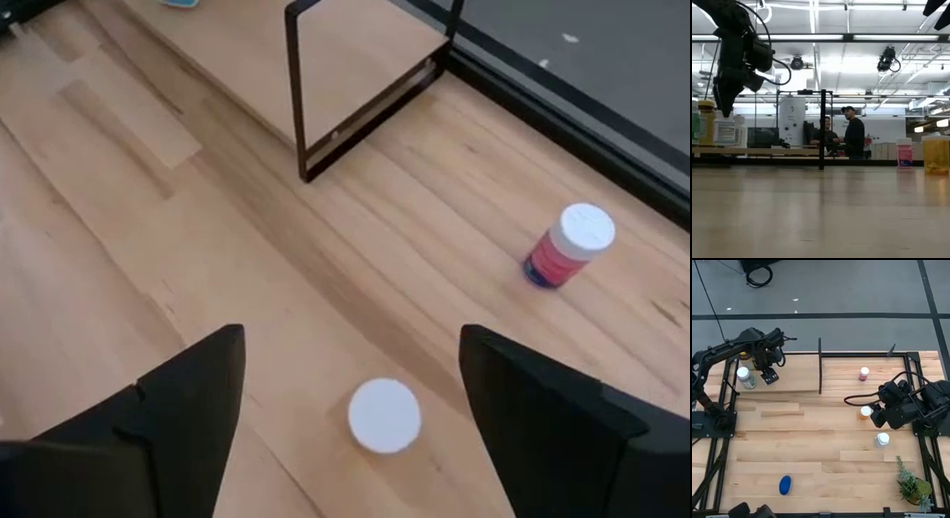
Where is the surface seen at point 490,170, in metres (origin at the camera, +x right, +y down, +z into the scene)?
(0.139, -0.085, 0.459)

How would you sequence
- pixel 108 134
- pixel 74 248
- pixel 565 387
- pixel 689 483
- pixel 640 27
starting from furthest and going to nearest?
pixel 640 27 → pixel 108 134 → pixel 74 248 → pixel 565 387 → pixel 689 483

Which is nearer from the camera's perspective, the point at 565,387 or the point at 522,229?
the point at 565,387

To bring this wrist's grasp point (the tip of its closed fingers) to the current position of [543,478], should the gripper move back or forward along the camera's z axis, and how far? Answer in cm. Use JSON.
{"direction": "back", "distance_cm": 3.2}

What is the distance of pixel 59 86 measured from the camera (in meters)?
0.497

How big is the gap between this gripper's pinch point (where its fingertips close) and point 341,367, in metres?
0.271

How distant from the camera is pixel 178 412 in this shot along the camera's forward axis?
6.5cm

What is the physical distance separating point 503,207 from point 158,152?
339 mm

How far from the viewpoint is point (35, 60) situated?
0.513 m

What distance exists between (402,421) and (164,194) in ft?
0.989

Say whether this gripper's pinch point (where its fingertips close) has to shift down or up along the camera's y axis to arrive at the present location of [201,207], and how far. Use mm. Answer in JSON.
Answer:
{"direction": "up", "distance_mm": 67}

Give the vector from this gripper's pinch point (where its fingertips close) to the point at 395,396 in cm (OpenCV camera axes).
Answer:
(2.9, 6.8, 19.0)

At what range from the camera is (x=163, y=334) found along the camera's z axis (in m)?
0.379

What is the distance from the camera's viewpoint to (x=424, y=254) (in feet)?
1.371

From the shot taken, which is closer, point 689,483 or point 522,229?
point 689,483

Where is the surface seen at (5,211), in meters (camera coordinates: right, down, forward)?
(-0.326, -0.046, 0.426)

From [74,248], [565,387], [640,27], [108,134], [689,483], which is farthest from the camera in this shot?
[640,27]

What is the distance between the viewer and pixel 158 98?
49.2 centimetres

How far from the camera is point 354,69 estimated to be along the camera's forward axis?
0.451 metres

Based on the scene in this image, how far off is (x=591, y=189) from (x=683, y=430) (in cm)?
44.0

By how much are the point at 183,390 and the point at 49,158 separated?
0.488m

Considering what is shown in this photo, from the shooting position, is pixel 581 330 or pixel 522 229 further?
pixel 522 229

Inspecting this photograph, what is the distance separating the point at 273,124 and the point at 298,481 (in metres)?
0.297

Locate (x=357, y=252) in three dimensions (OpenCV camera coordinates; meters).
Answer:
(0.010, -0.006, 0.417)

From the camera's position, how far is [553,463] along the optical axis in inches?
2.98

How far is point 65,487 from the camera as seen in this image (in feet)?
0.131

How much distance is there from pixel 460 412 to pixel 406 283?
11.0 centimetres
